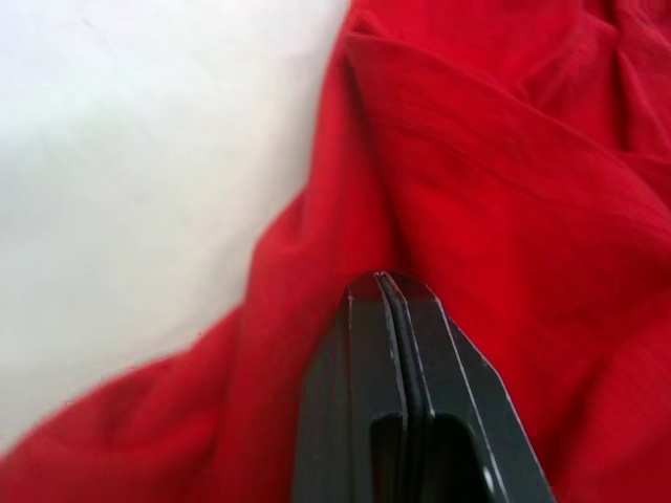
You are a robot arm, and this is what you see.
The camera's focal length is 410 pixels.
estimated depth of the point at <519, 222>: 0.094 meters.
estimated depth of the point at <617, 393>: 0.078 meters.
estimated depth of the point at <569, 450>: 0.075 meters.
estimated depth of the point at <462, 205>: 0.095 meters.
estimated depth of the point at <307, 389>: 0.063 meters.
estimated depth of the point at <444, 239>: 0.092 meters.
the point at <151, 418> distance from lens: 0.072 meters.
